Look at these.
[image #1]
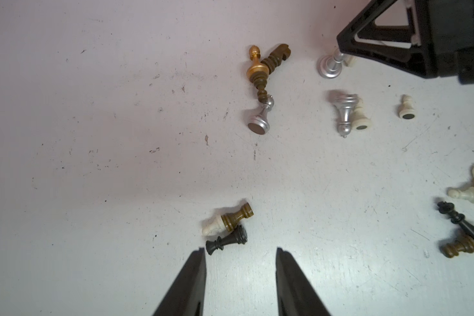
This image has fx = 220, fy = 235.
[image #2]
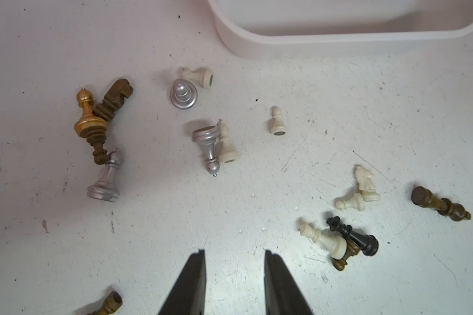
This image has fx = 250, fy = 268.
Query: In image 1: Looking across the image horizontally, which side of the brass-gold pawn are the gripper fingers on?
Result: left
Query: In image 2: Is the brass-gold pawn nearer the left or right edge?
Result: left
